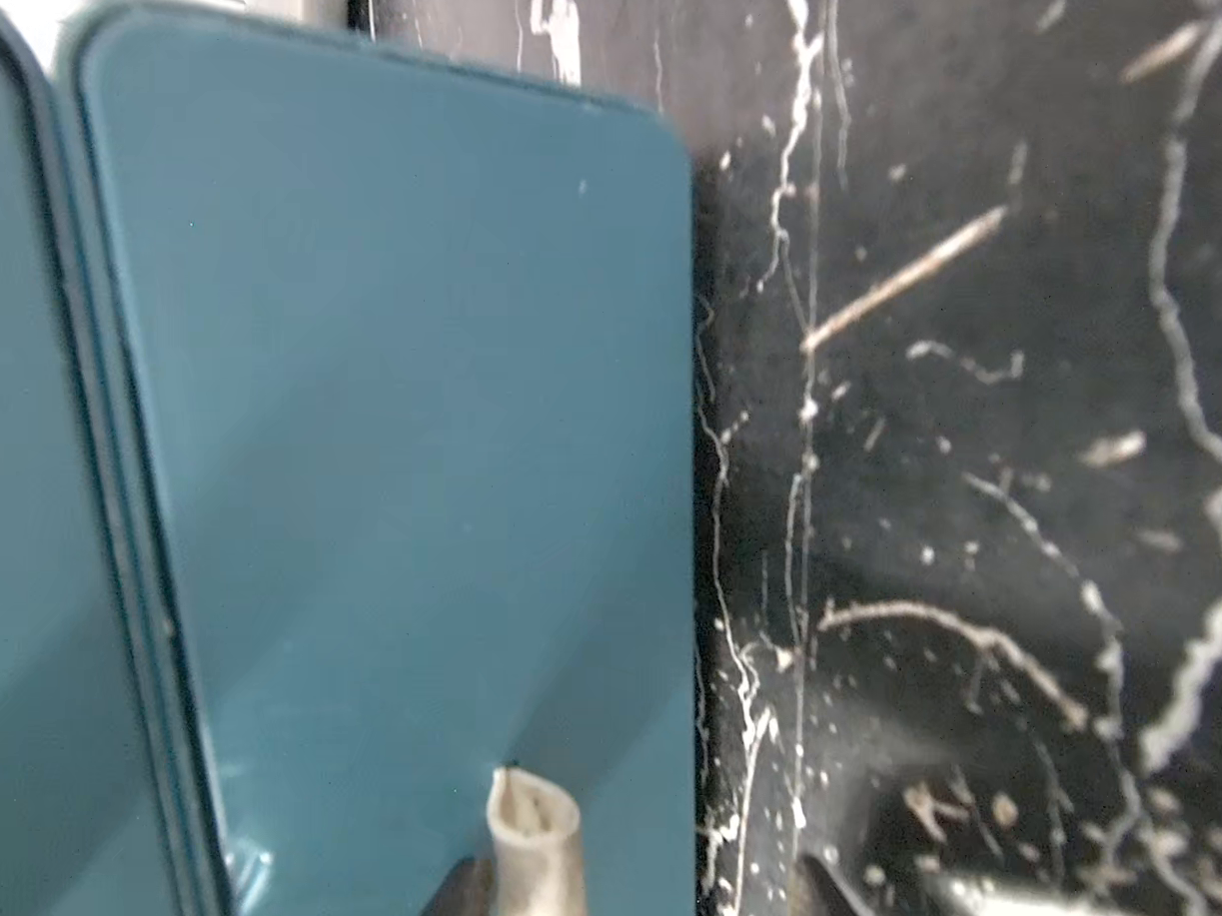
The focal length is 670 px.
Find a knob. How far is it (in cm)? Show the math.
Pixel: (538, 866)
Endpoints: (495, 863), (582, 855)
Size in pixels = √((582 − 495)² + (863 − 855)²) = 87 px
Actual size ≈ 1.1 cm
Depth = focal length × actual size ÷ size in pixels = 670 × 1.1 ÷ 87 = 8.5 cm
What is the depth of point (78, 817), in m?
0.069
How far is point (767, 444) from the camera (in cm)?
9.7
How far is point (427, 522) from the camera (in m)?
0.081
